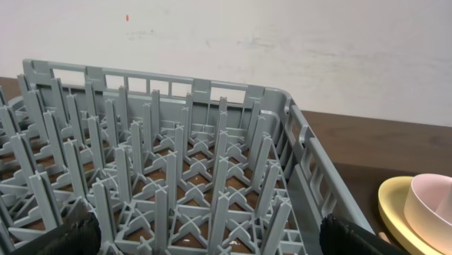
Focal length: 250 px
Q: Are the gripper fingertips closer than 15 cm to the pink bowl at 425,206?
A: No.
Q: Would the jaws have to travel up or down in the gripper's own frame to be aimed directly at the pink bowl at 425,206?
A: Down.
